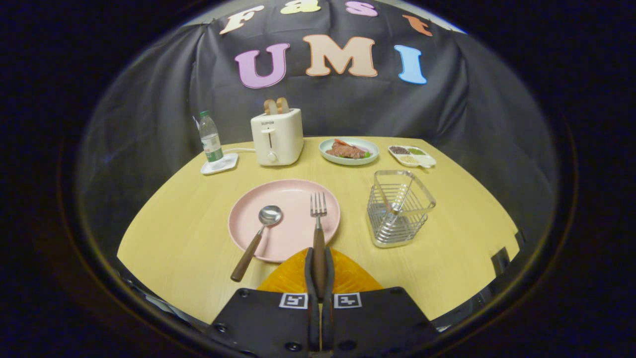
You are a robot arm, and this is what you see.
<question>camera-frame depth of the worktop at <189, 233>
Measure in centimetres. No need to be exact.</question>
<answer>25</answer>
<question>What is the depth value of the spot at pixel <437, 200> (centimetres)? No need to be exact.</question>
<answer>32</answer>
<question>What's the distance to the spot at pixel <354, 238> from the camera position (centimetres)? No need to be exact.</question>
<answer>26</answer>
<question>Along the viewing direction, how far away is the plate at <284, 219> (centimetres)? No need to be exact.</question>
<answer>29</answer>
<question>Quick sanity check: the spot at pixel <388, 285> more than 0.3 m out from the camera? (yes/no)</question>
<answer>no</answer>
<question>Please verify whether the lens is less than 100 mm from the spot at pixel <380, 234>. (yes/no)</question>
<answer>no</answer>
